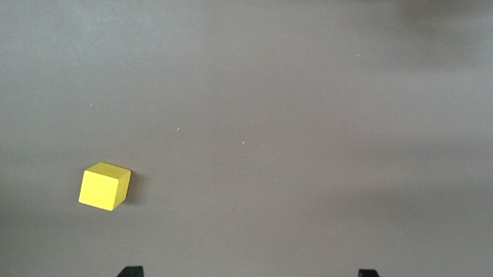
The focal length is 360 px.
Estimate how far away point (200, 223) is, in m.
0.570
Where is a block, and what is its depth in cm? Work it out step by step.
Pixel: (105, 181)
Edge pixels: (99, 208), (110, 164)
Apparent size = sqrt((110 - 99)^2 + (208 - 164)^2) = 45 px
Real size ≈ 6.6 cm
Depth = focal length * real size / apparent size = 360 * 6.6 / 45 = 52.8 cm
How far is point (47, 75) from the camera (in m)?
0.519
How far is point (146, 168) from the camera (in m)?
0.550
